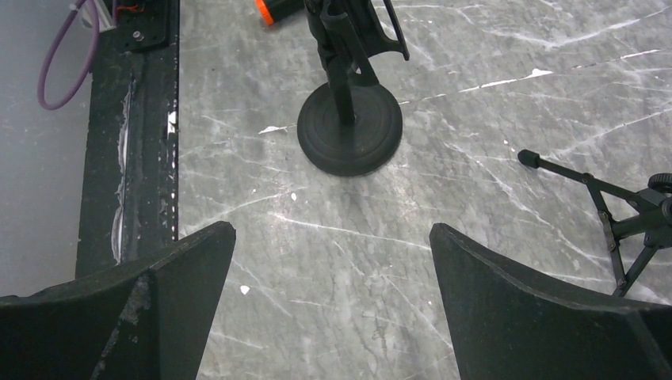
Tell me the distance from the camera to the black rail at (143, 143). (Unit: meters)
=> 0.414 m
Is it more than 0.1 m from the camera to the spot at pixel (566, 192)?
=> yes
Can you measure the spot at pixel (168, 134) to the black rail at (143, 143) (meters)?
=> 0.032 m
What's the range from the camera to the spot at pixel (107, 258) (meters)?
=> 0.374 m
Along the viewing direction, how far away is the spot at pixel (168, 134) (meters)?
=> 0.415 m
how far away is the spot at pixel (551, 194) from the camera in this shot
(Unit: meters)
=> 0.331 m
